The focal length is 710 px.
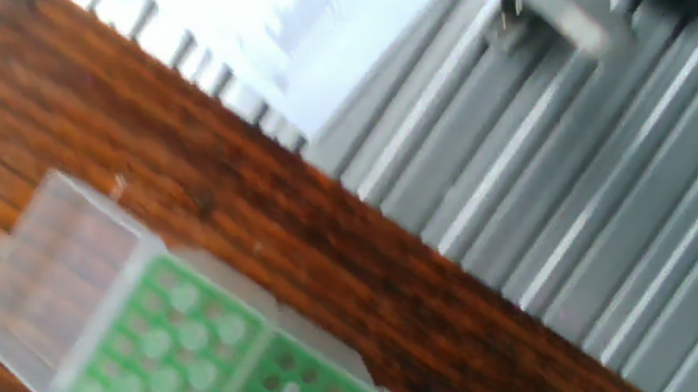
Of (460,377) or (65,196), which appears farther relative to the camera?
(460,377)

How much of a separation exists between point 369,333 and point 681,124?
11.78 inches

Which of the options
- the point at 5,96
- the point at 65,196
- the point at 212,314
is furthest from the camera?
the point at 5,96

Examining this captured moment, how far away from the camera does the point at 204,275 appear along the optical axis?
455 mm

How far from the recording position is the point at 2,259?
18.58 inches

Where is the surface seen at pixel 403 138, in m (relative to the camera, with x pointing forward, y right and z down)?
(0.577, 0.044, -0.046)

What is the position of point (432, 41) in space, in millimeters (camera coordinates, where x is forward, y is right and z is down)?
(576, 66, -123)

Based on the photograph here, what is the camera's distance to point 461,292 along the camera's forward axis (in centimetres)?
57.9

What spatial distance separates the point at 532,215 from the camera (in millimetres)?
585

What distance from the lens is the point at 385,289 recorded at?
57.6 cm

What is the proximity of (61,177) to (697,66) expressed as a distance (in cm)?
49.2

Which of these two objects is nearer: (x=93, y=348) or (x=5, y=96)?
(x=93, y=348)

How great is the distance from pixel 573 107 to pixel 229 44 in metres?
0.28

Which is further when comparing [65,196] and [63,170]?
[63,170]

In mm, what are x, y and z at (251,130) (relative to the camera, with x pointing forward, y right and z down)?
(569, -78, -53)

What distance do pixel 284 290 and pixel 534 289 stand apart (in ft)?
0.66

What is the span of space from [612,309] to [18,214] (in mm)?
488

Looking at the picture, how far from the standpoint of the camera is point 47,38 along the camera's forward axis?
55.8cm

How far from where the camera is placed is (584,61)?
58.4 centimetres

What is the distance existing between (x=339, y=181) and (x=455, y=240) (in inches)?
4.17

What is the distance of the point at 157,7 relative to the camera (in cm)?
56.3

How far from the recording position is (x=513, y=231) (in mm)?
584

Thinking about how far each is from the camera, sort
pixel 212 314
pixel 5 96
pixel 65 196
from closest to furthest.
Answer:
pixel 212 314 → pixel 65 196 → pixel 5 96
